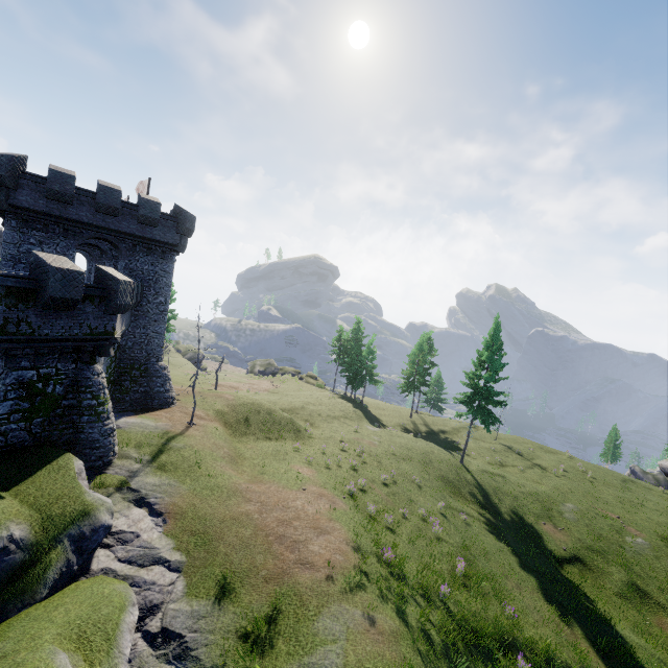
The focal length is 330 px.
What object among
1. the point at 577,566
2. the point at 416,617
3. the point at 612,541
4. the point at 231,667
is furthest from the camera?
the point at 612,541

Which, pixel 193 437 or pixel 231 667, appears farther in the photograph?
pixel 193 437

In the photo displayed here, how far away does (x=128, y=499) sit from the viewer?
1545 cm

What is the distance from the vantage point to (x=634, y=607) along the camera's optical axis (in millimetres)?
21438

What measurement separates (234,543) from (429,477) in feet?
64.9

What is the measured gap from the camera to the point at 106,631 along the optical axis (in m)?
9.22

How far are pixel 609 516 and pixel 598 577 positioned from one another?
9012 mm

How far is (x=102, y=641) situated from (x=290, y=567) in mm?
6359

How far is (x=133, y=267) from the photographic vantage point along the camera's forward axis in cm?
2516

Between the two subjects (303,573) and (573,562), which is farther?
(573,562)

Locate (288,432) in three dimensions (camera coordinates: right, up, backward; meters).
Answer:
(-4.07, -8.85, -29.95)

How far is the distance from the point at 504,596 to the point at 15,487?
927 inches

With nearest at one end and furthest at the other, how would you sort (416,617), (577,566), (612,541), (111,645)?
(111,645), (416,617), (577,566), (612,541)

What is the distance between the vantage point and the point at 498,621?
1565cm

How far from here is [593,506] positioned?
3116 cm

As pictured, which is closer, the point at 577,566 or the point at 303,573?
the point at 303,573

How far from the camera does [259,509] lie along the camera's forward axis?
16672 millimetres

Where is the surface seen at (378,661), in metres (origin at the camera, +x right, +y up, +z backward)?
(1.33, -9.84, -10.04)

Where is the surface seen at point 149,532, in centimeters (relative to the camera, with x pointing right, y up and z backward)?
(-777, -839, -1409)

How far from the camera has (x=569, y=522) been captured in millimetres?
28203

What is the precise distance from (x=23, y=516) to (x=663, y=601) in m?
35.9

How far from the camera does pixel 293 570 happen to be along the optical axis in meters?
13.2

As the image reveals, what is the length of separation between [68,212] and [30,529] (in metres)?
19.3
